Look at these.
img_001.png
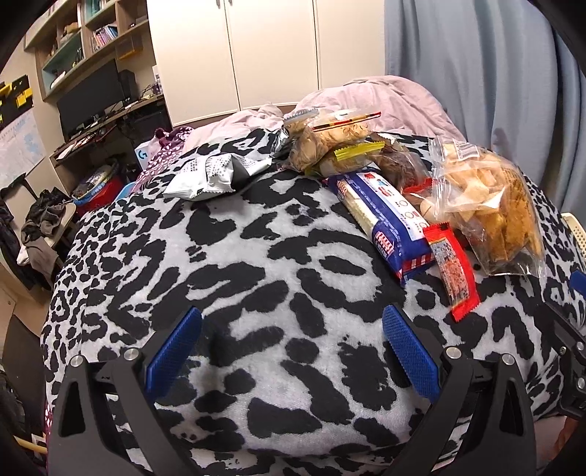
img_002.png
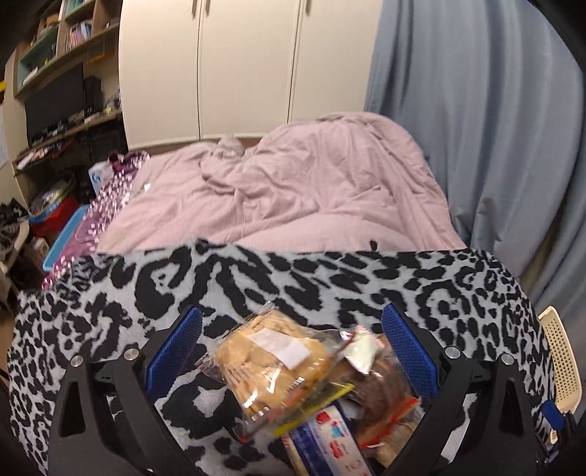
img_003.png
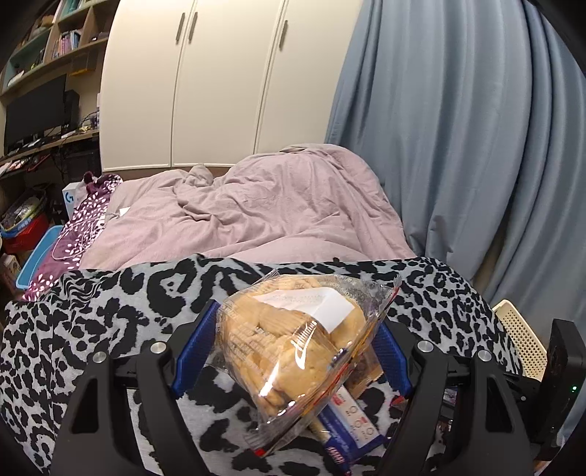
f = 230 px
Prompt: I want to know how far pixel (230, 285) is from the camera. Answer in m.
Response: 0.260 m

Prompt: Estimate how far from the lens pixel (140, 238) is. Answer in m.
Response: 0.487 m

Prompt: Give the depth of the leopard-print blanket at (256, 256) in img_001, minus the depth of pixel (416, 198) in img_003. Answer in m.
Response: -0.566 m

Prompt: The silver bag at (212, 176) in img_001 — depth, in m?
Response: 0.178 m

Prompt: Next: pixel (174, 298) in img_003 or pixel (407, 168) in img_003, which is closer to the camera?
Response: pixel (174, 298) in img_003

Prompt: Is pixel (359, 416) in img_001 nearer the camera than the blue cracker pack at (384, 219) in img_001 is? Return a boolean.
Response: true

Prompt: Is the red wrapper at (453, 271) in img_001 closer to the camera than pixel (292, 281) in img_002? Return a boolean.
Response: true

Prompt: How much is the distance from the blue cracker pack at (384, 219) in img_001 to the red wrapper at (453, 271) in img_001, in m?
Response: 0.063 m

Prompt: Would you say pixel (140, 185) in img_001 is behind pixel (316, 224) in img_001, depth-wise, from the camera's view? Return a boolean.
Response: true

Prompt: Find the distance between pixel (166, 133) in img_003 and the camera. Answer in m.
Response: 0.911 m

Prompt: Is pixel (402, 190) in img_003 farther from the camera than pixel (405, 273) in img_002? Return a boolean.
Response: true

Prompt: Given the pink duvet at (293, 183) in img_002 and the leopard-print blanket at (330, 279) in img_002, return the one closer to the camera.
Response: the leopard-print blanket

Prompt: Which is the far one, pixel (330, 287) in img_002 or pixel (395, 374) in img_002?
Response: pixel (330, 287) in img_002

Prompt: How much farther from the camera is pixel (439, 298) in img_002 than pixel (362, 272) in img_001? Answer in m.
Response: 0.074 m

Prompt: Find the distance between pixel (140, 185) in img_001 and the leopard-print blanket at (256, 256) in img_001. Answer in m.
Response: 0.955 m

